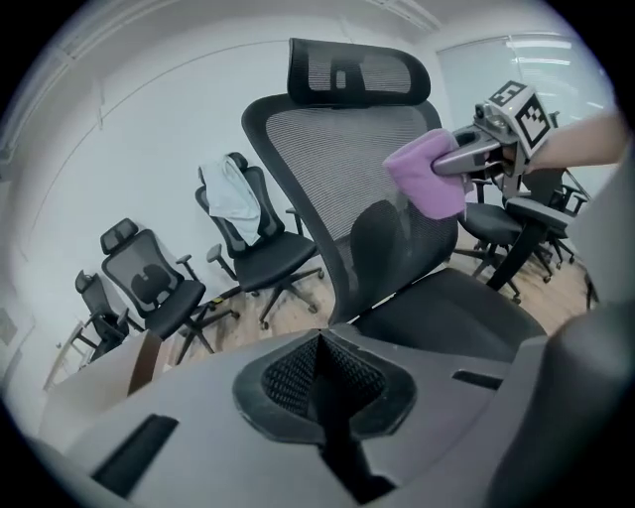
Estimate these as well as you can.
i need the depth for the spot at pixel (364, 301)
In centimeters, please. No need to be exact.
35 cm

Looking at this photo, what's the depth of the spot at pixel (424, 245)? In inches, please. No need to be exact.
14 in

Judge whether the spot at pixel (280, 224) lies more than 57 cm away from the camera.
yes

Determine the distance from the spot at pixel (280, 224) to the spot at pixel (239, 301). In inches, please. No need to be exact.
32 in

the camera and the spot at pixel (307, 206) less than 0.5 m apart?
yes

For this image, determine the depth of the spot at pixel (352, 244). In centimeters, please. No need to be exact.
30 cm

